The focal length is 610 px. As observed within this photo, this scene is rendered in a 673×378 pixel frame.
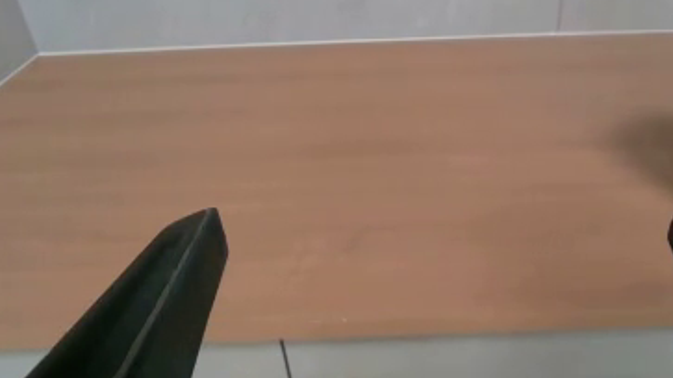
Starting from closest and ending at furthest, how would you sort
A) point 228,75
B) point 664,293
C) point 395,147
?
point 664,293 → point 395,147 → point 228,75

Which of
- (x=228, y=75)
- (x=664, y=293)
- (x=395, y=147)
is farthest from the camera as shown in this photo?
(x=228, y=75)

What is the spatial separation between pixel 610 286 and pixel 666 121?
31.6 cm

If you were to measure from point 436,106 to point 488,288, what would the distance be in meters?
0.332

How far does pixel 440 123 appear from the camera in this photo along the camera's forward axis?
0.683 metres

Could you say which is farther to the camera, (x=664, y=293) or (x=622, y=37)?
(x=622, y=37)

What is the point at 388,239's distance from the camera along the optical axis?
19.78 inches

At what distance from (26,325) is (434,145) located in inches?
15.93

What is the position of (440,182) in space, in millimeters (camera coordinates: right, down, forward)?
(102, -6, 574)

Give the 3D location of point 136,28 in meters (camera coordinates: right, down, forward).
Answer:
(-0.294, -0.237, 0.964)

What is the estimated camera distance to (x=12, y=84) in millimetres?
887

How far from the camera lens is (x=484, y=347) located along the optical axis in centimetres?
41.9

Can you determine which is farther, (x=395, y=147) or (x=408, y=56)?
(x=408, y=56)

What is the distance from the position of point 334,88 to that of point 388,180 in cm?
24.7

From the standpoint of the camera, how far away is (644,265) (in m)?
0.440

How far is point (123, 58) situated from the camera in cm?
95.2

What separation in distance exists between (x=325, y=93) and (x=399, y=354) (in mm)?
424

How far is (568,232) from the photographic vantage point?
0.488 meters

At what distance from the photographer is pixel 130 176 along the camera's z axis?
0.633m

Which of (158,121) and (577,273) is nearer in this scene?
(577,273)

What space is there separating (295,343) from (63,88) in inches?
23.37

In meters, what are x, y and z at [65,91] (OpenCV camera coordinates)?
(-0.351, -0.125, 0.848)

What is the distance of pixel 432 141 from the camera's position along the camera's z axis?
2.117ft
